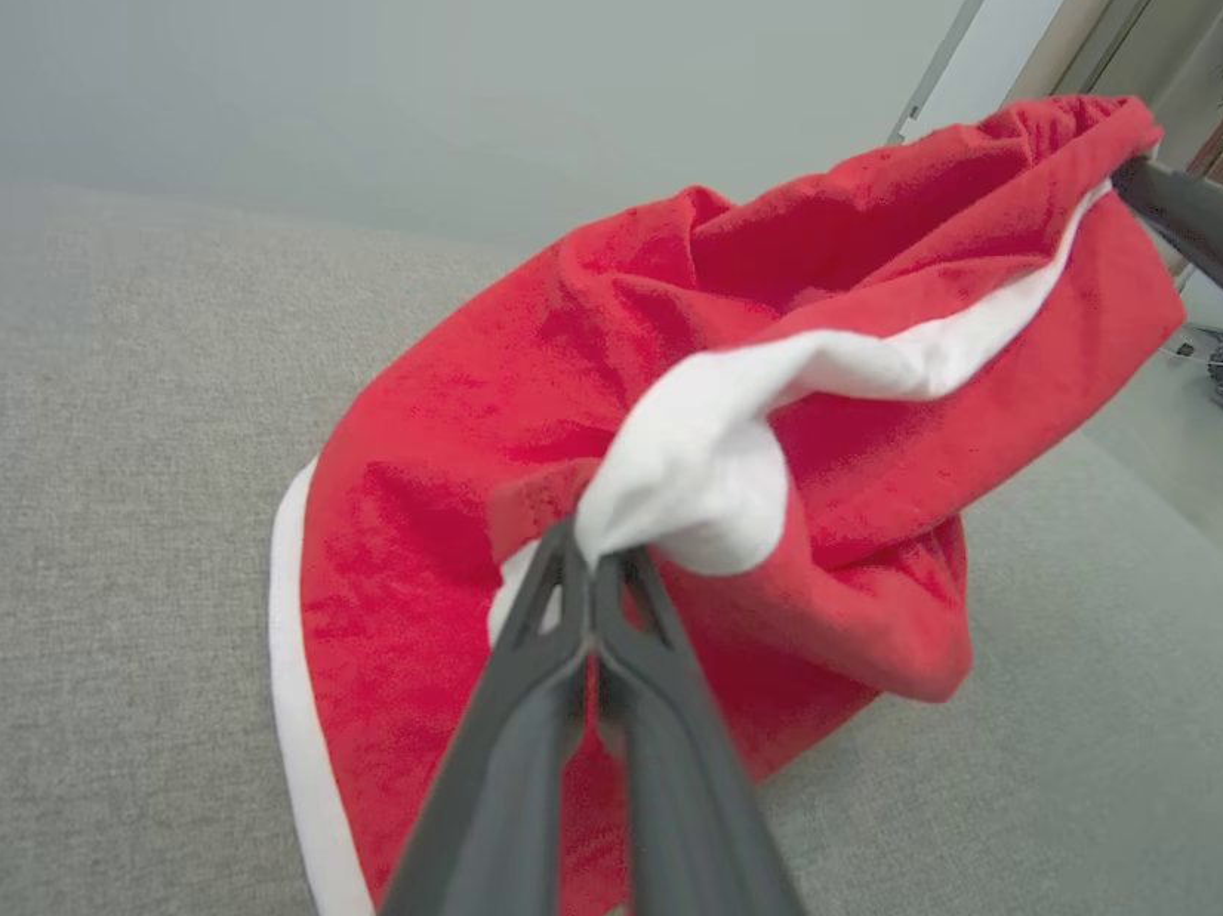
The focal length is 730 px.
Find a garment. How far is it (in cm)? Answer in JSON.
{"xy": [536, 435], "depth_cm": 21.9}
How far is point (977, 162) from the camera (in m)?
0.188
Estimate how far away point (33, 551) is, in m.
0.180
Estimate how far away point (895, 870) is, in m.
0.215
